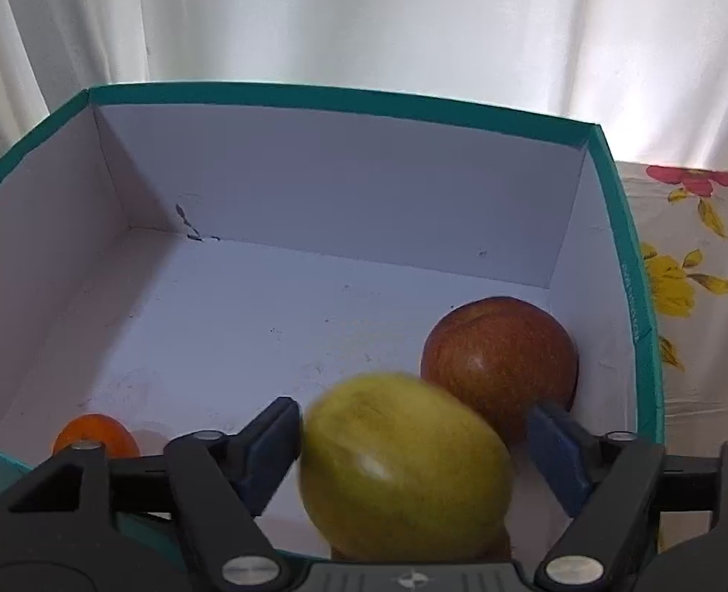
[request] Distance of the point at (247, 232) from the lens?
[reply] Roughly 33.7 cm.
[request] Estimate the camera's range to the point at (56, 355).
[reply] Roughly 28.3 cm.
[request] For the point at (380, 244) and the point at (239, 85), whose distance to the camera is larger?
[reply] The point at (380, 244).
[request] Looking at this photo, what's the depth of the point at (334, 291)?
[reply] Roughly 31.3 cm.
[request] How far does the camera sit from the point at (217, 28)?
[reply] Roughly 35.1 cm.
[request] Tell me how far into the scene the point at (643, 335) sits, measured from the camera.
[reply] Roughly 14.8 cm.
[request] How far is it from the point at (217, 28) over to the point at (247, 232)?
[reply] Roughly 15.5 cm.
